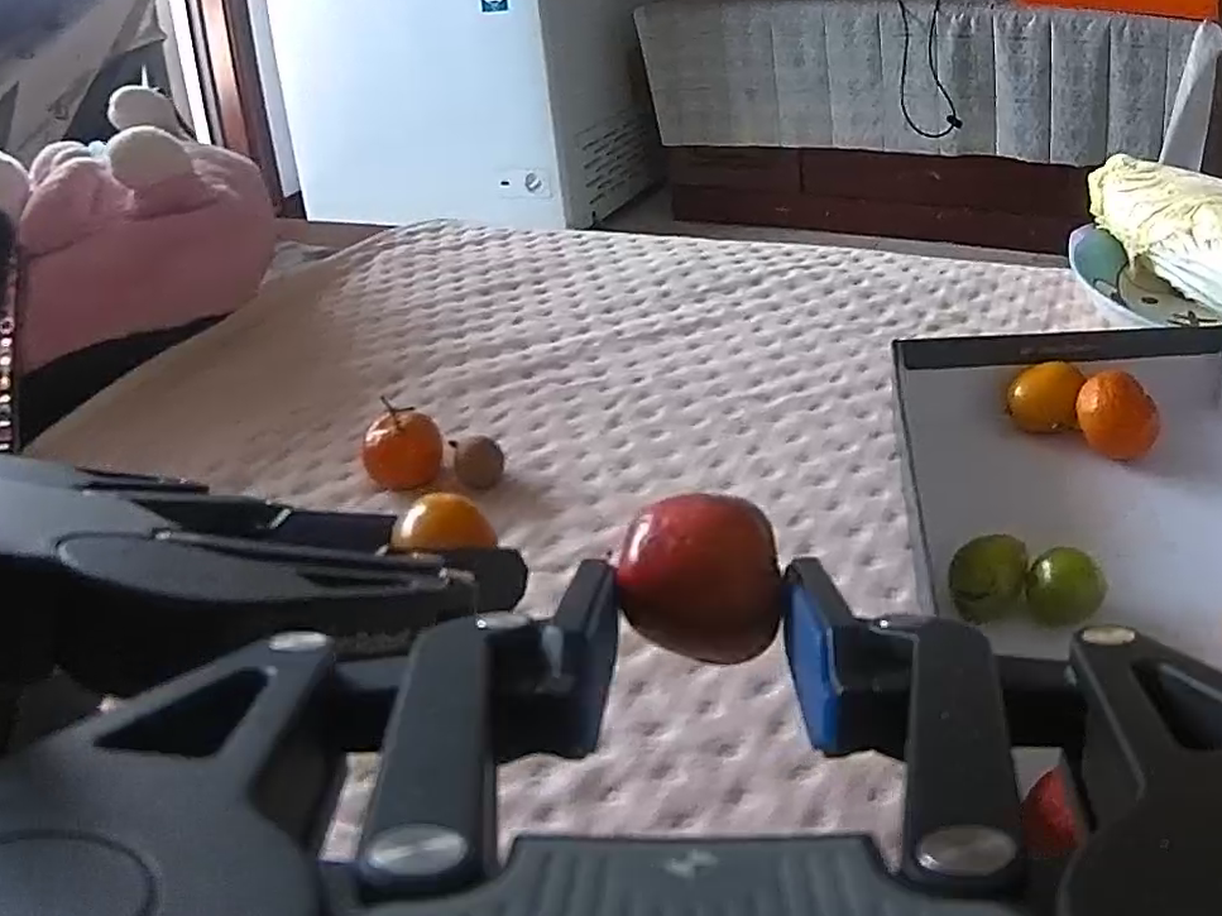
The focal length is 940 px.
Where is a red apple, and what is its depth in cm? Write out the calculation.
Position in the image: (700, 593)
Opposite edges: (694, 493), (702, 662)
Apparent size = √((702 − 694)² + (662 − 493)²) = 169 px
Real size ≈ 2.5 cm
Distance = focal length × real size / apparent size = 940 × 2.5 / 169 = 13.9 cm
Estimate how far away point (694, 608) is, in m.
0.129
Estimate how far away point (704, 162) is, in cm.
208.1
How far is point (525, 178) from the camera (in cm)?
201.1
